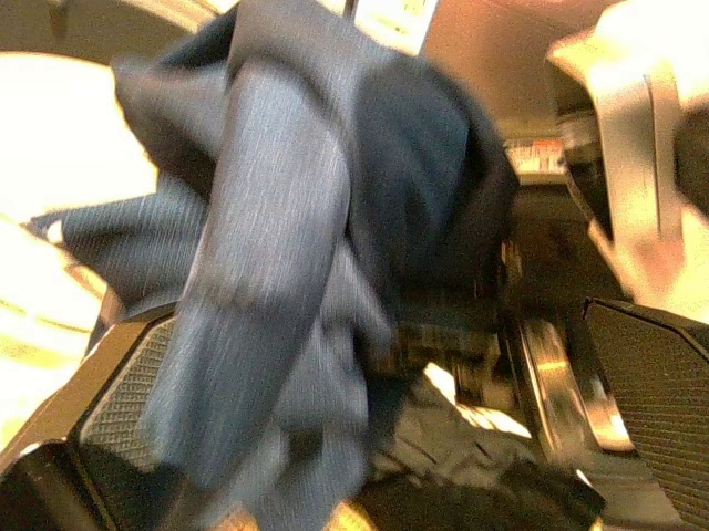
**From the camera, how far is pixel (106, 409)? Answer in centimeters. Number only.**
6.7

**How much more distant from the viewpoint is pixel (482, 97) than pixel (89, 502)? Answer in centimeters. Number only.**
23.8

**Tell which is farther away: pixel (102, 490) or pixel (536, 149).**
pixel (536, 149)

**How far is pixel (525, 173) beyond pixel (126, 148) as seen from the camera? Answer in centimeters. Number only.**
4.8

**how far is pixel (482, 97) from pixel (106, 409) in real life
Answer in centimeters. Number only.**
30.2

